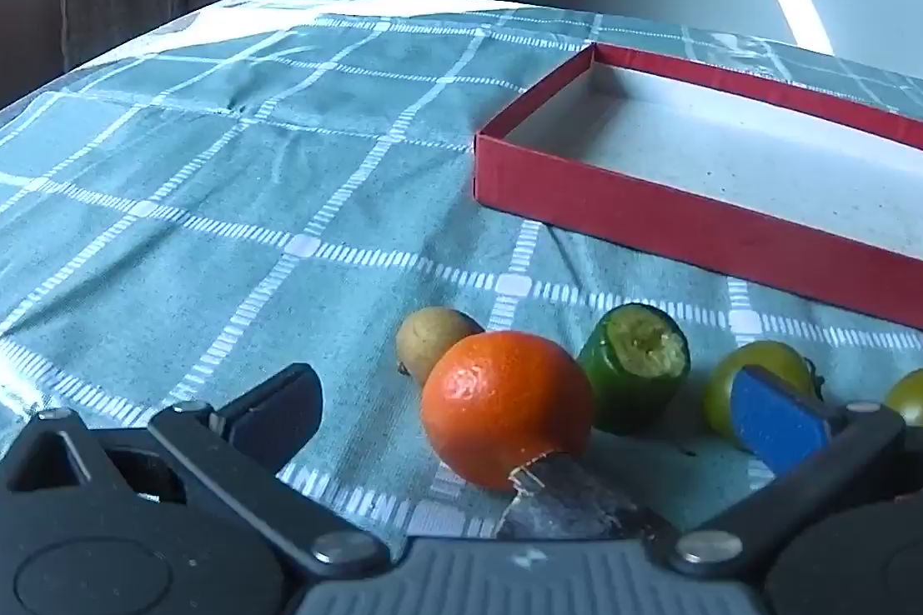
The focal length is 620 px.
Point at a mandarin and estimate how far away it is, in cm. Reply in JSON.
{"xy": [506, 399], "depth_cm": 14.2}
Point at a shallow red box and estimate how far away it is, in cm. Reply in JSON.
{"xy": [780, 185], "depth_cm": 32.4}
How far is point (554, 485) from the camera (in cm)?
12.7
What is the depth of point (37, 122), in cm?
32.7
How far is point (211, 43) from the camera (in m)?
0.472
